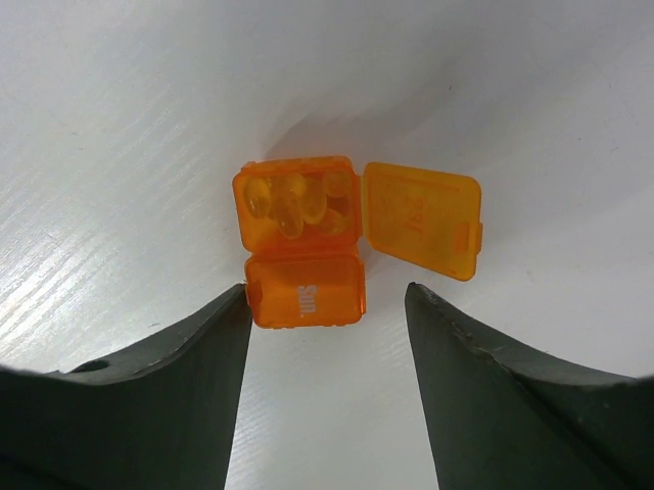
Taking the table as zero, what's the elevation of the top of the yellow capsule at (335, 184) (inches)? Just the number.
1.0
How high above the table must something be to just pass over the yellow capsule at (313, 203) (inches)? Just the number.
1.0
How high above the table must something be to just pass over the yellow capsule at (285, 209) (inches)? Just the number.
0.9
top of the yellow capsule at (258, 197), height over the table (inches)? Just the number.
0.9
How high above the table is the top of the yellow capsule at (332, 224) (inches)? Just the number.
1.0
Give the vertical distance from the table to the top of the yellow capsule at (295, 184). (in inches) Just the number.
0.9
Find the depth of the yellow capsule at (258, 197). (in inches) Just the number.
4.9
